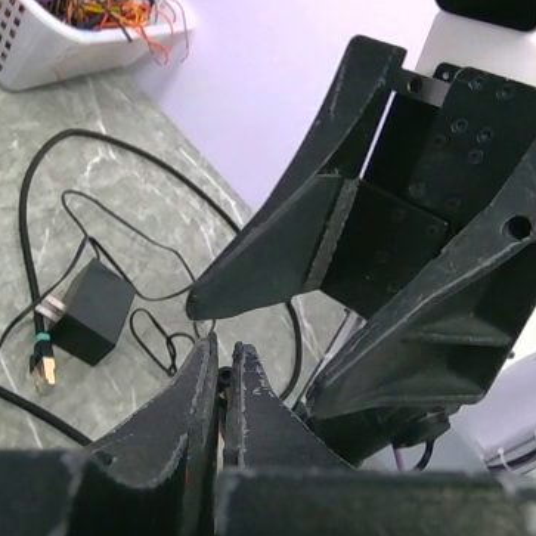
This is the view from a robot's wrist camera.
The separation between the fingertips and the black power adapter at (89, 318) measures 284 millimetres.
